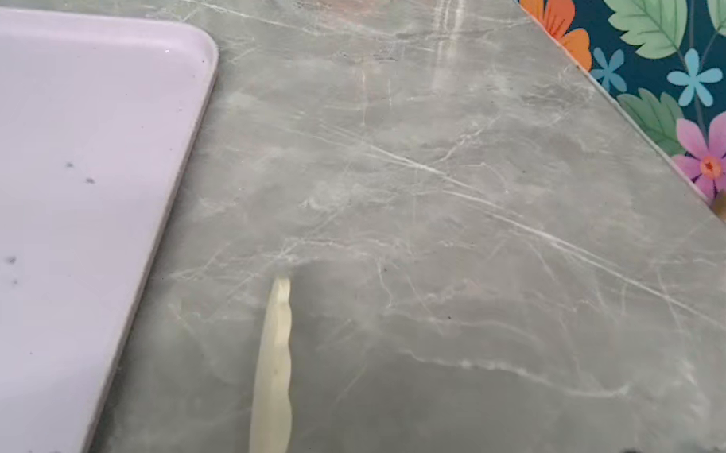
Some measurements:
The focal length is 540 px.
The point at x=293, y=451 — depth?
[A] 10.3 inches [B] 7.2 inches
[B] 7.2 inches
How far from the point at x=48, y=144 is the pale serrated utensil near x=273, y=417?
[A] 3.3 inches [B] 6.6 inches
[B] 6.6 inches
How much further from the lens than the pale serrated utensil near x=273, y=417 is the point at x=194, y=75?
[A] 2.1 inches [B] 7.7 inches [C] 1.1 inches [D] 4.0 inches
[D] 4.0 inches
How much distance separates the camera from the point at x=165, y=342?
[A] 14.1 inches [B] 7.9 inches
[B] 7.9 inches
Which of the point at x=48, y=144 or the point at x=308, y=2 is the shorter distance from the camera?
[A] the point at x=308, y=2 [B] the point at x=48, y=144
[B] the point at x=48, y=144
